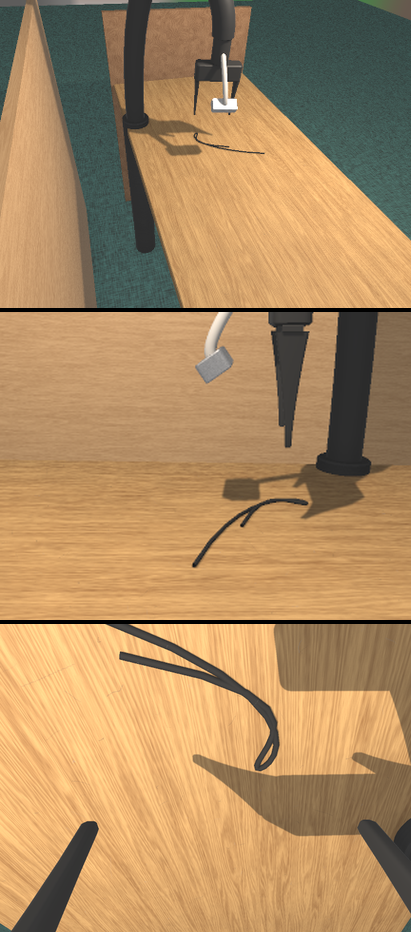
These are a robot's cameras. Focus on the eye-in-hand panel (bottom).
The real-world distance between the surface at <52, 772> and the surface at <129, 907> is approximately 221 mm.
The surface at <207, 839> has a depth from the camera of 256 mm.
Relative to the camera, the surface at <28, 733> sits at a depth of 179 mm.
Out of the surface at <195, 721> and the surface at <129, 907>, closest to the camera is the surface at <195, 721>.
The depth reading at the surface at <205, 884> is 308 mm.
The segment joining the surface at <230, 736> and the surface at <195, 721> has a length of 28 mm.
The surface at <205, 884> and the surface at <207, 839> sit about 86 mm from each other.
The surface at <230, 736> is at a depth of 187 mm.
